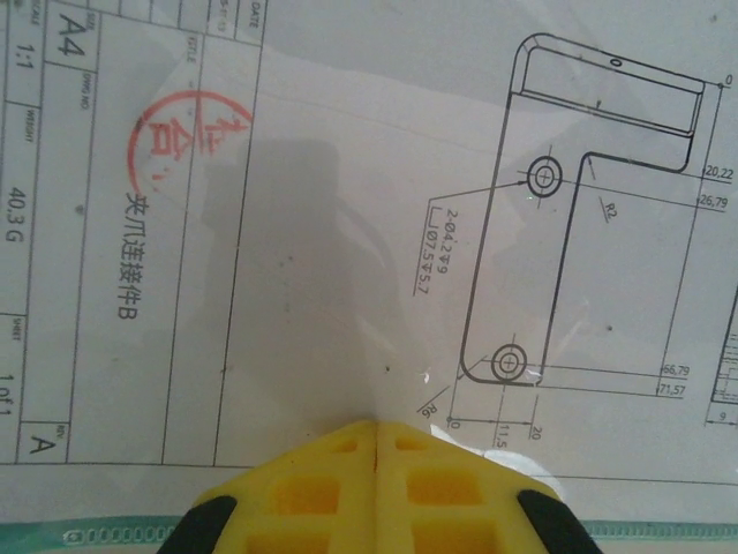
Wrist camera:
the red stamp at 188,124 physical width ... 0.011m.
the red stamp at 188,124 span ... 0.022m.
Euclidean distance the drawing sheet at 293,219 to the red stamp at 188,124 ... 0.025m.
